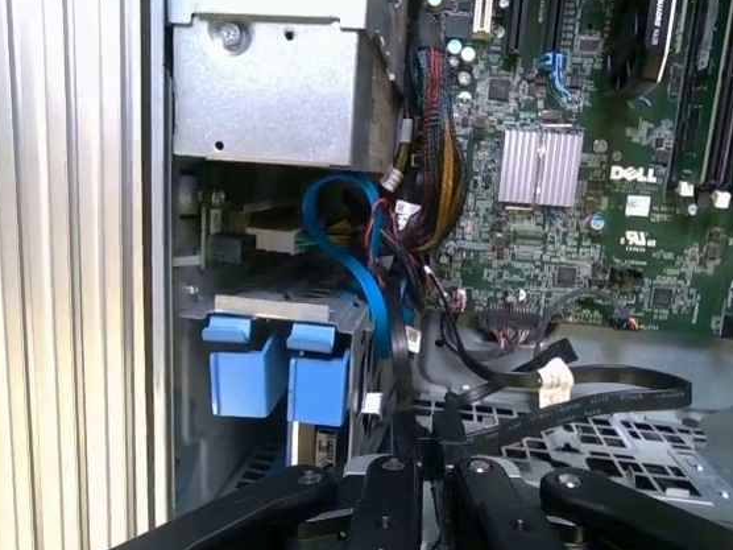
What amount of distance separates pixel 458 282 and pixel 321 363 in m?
0.146

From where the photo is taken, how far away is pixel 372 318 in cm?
23.4

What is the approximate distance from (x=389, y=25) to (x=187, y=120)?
9.5cm

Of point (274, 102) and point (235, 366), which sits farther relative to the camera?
point (235, 366)

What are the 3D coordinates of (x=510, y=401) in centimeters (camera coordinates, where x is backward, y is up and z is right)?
(-31.6, -7.7, 8.8)

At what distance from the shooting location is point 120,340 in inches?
14.96

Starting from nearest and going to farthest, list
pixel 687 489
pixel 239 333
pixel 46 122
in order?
pixel 239 333 → pixel 687 489 → pixel 46 122

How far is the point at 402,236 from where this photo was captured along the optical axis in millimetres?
261

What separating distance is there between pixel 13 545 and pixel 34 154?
309 mm

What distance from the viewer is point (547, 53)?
10.78 inches

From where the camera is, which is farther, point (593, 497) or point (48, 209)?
point (48, 209)

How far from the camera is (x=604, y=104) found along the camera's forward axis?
289 mm

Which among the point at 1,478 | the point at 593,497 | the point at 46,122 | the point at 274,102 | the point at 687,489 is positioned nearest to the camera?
the point at 593,497

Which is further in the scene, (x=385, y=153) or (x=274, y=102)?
(x=385, y=153)

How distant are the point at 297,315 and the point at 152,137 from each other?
0.079 meters

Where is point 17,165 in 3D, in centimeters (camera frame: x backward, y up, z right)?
(-37.0, 7.7, -24.5)

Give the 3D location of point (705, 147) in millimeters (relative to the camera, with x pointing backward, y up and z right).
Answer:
(-256, 65, 172)

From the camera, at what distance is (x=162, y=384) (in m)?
0.195

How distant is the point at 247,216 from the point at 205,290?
0.041 metres

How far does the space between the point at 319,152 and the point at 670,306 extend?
0.246m

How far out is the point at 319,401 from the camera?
0.199 meters

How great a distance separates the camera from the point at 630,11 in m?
0.240

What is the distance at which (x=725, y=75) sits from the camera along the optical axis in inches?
10.60
